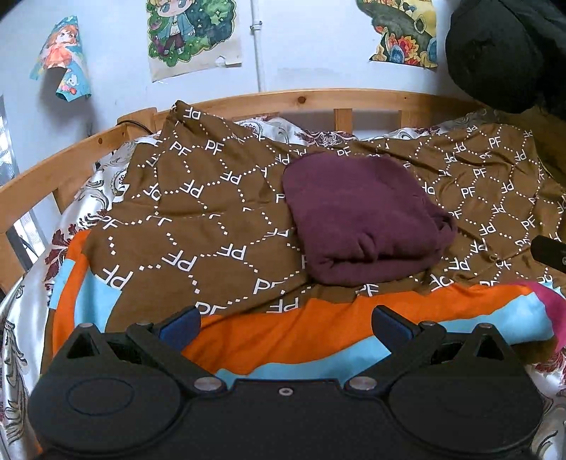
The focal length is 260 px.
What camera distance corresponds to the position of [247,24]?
1.709 ft

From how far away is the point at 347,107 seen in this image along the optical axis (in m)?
0.611

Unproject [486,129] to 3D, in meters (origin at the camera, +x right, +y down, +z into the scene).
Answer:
(0.484, -0.274, 0.456)

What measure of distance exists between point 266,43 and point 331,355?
727 mm

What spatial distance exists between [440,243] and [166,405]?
0.314 m

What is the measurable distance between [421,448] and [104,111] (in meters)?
0.925

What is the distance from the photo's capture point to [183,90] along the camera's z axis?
605 mm

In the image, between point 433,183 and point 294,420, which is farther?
point 433,183

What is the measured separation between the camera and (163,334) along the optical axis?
0.317ft

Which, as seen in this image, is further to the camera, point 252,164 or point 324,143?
point 324,143

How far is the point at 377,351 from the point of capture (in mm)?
198

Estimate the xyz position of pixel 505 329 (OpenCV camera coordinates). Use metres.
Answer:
(0.202, 0.080, 0.170)

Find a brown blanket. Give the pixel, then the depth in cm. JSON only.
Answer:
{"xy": [198, 212], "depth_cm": 36.1}

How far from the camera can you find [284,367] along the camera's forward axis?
200mm

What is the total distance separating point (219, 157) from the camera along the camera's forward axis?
0.440 m

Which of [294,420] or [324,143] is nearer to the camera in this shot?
[294,420]

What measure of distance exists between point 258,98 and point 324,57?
0.227 m

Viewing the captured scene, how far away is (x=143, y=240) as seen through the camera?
263mm
